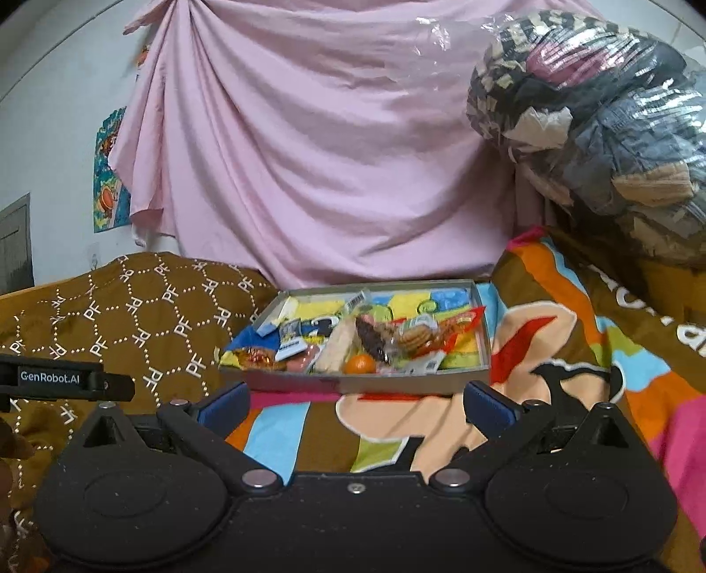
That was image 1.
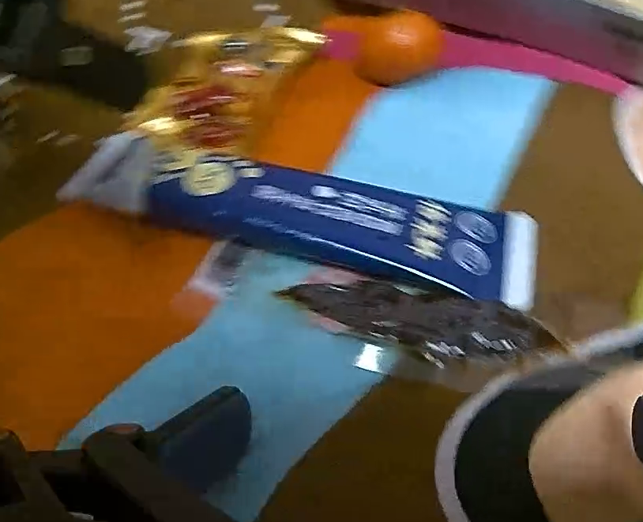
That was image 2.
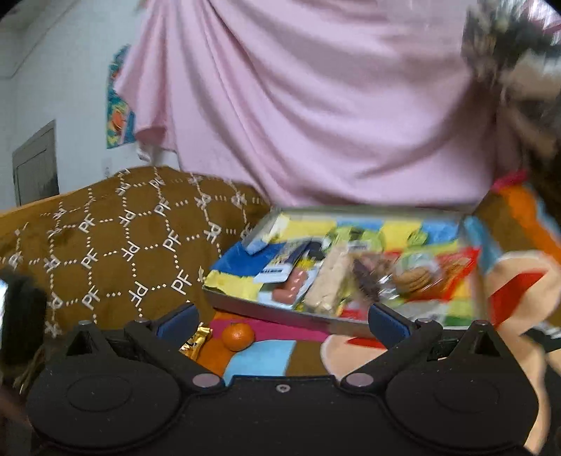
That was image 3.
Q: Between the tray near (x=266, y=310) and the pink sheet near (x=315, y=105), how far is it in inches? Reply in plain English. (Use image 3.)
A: In the real scene, the pink sheet near (x=315, y=105) and the tray near (x=266, y=310) are separated by 16.5 inches, point to point.
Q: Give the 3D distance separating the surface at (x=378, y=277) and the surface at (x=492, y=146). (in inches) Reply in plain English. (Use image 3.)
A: The segment joining the surface at (x=378, y=277) and the surface at (x=492, y=146) has a length of 17.1 inches.
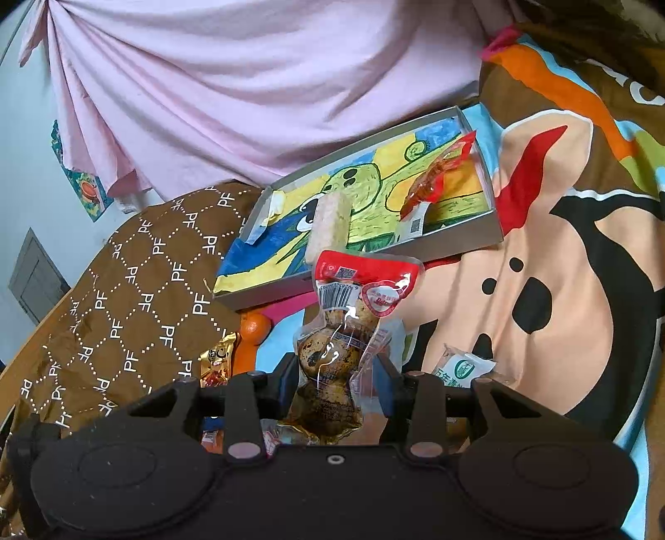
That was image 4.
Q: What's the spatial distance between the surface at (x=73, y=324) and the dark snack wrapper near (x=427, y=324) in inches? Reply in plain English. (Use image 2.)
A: The segment joining the surface at (x=73, y=324) and the dark snack wrapper near (x=427, y=324) has a length of 4.5 inches.
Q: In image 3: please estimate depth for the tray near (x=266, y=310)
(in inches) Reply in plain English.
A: The tray near (x=266, y=310) lies at roughly 11.9 inches from the camera.
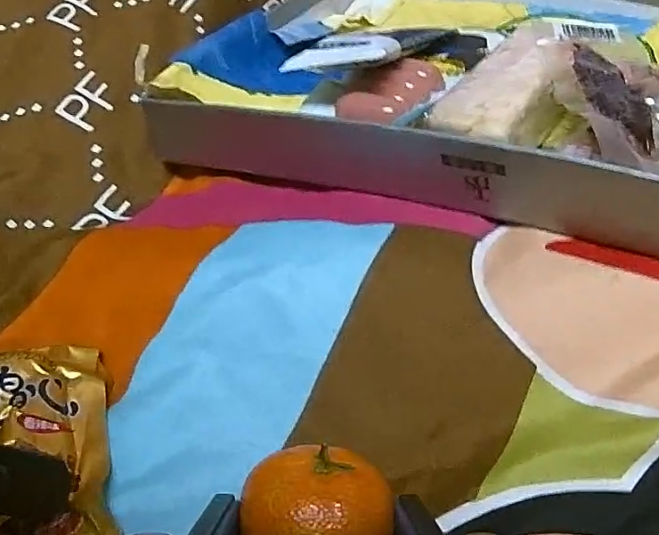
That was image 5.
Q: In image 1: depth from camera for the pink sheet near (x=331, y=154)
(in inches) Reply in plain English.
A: Along the camera's viewing axis, the pink sheet near (x=331, y=154) is 25.1 inches out.
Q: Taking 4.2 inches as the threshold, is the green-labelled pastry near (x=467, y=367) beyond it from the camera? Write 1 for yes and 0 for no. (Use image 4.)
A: 1
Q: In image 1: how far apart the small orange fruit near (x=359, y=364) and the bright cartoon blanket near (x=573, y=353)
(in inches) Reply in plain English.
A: The Euclidean distance from the small orange fruit near (x=359, y=364) to the bright cartoon blanket near (x=573, y=353) measures 9.7 inches.
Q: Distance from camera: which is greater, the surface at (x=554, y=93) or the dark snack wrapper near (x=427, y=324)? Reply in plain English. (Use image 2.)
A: As for the surface at (x=554, y=93) and the dark snack wrapper near (x=427, y=324), the farther away is the surface at (x=554, y=93).
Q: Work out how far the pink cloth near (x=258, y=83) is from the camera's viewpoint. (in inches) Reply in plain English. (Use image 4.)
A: The distance between the lens and the pink cloth near (x=258, y=83) is 18.3 inches.
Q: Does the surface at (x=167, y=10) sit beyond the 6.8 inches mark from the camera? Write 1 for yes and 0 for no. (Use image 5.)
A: 1
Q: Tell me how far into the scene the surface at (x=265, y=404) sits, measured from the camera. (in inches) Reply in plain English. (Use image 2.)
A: The distance from the camera to the surface at (x=265, y=404) is 6.5 inches.
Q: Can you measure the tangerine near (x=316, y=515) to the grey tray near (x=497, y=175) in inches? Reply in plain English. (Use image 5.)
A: From the tangerine near (x=316, y=515) to the grey tray near (x=497, y=175) it is 5.8 inches.
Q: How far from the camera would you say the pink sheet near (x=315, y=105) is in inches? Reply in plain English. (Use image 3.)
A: The distance between the lens and the pink sheet near (x=315, y=105) is 19.3 inches.
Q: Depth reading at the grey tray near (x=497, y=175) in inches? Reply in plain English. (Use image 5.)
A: Seen from the camera, the grey tray near (x=497, y=175) lies at a depth of 9.1 inches.
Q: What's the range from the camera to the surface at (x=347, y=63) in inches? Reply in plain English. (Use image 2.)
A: The surface at (x=347, y=63) has a depth from the camera of 10.3 inches.
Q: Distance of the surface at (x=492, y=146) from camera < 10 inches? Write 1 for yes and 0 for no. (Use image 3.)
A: 0
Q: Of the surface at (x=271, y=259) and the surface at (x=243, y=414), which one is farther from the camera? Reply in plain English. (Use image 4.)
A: Out of the surface at (x=243, y=414) and the surface at (x=271, y=259), the one further from the camera is the surface at (x=271, y=259).
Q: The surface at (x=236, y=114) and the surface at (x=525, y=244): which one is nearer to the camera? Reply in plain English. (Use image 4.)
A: Out of the surface at (x=236, y=114) and the surface at (x=525, y=244), closest to the camera is the surface at (x=525, y=244).
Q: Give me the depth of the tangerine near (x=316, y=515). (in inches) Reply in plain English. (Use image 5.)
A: In camera coordinates, the tangerine near (x=316, y=515) has a depth of 5.0 inches.
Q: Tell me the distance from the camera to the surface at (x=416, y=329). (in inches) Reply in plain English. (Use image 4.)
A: The camera is separated from the surface at (x=416, y=329) by 10.6 inches.
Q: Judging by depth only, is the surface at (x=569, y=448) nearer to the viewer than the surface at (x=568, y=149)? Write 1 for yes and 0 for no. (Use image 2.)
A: 1
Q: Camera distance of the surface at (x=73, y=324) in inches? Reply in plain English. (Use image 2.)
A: Measured from the camera, the surface at (x=73, y=324) is 7.0 inches away.
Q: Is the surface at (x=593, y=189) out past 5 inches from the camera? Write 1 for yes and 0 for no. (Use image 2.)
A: 1
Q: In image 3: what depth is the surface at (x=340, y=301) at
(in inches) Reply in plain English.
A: The image puts the surface at (x=340, y=301) at a depth of 11.4 inches.
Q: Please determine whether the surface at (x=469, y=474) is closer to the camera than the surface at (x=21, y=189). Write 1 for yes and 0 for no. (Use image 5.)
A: 1
